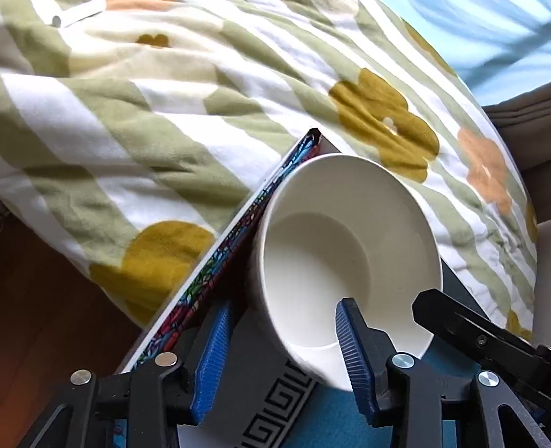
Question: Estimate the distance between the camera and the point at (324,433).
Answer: 15.0 cm, roughly.

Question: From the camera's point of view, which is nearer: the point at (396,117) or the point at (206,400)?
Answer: I'd say the point at (206,400).

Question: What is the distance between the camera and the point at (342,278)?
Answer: 17.8 cm, roughly.

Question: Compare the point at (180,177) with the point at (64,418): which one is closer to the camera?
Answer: The point at (64,418) is closest.

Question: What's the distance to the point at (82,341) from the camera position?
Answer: The point at (82,341) sits about 67.4 cm away.

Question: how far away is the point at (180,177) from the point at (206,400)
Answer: Roughly 29.4 cm.

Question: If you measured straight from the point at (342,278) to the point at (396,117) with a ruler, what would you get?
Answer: Close to 49.4 cm.

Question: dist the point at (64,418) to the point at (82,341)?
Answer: It comes to 84.9 cm.

